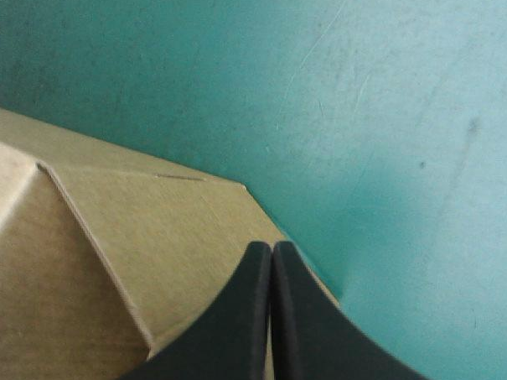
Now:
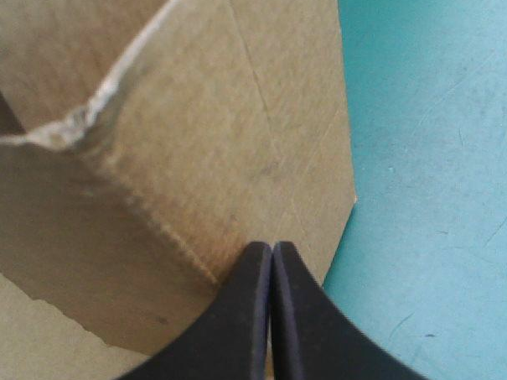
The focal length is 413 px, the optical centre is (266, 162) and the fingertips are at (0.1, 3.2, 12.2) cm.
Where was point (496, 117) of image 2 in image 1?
[349, 80]
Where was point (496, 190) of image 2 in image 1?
[352, 155]
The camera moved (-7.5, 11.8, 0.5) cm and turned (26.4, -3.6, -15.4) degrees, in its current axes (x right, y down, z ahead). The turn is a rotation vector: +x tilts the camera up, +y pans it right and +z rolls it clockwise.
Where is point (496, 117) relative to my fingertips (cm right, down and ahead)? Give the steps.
Match in image 1: (349, 80)
Lens distortion: small
Corrected for the turn = (349, 80) rotated by (-26.4, 3.6, 15.4) degrees = (373, 302)
Parallax in y = 302 - 117 = 185 px
Pixels from centre = 302 - 162 = 140 px
Depth = (focal length * move down - pixels from centre * move ahead) / parallax = (413 * 11.8 - 140 * 0.5) / 185 = (4873.4 - 70) / 185 = 4803.4 / 185 = 26.0 cm
Right of the camera = (x - centre x) * depth / focal length = (496 - 266) * 26.0 / 413 = 14.5 cm
Down from the camera = (y - centre y) * depth / focal length = (117 - 162) * 26.0 / 413 = -2.8 cm
Offset = (right, down, depth) - fingertips = (14.5, -2.8, 26.0) - (0.1, 3.2, 12.2) = (14.4, -6.0, 13.8) cm
If I closed now, would that point be between the fingertips? no
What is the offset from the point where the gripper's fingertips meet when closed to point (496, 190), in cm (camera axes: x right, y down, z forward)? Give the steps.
Match in image 1: (352, 155)
Lens distortion: small
Corrected for the turn = (352, 155) rotated by (-26.4, 3.6, 15.4) degrees = (362, 390)
Parallax in y = 390 - 190 = 200 px
Pixels from centre = 390 - 162 = 228 px
Depth = (focal length * move down - pixels from centre * move ahead) / parallax = (413 * 11.8 - 228 * 0.5) / 200 = (4873.4 - 114) / 200 = 4759.4 / 200 = 23.8 cm
Right of the camera ~ 13.1 cm
Down from the camera ~ 1.6 cm
Offset = (right, down, depth) - fingertips = (13.1, 1.6, 23.8) - (0.1, 3.2, 12.2) = (13.0, -1.6, 11.6) cm
If I closed now, would that point be between the fingertips? no
